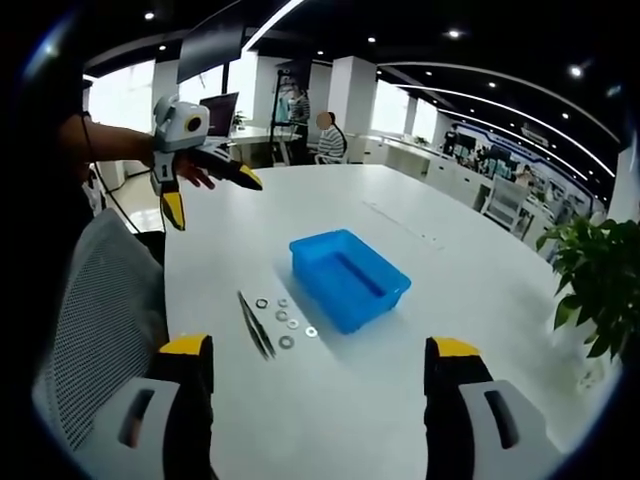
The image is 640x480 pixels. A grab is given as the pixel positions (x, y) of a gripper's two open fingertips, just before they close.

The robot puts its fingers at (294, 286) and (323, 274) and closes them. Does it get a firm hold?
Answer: Yes

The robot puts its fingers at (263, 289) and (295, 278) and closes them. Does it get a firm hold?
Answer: No

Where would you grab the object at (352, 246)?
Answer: [[295, 286], [324, 276]]

